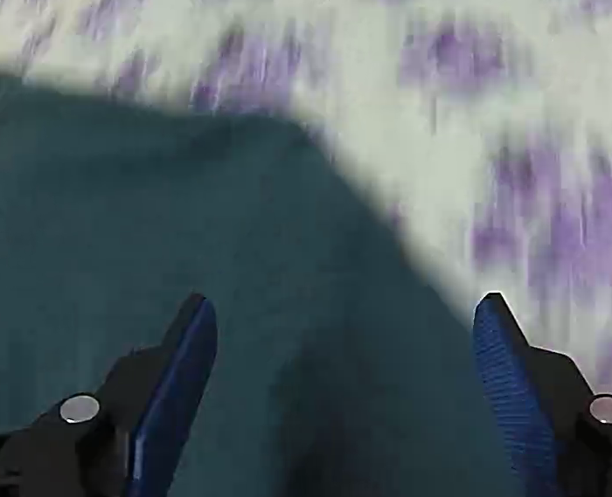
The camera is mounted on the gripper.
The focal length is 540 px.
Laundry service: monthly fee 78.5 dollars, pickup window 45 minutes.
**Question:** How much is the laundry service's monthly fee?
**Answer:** 78.5 dollars

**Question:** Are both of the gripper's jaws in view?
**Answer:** Yes, both are visible.

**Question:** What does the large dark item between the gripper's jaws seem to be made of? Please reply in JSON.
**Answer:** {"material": "fabric"}

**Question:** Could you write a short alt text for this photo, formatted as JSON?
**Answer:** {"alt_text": "A robot gripper with blue-lined jaws reaches over dark teal cloth lying on a white surface with purple blotches."}

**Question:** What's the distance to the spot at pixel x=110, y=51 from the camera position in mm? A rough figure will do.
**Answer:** 246 millimetres, roughly.

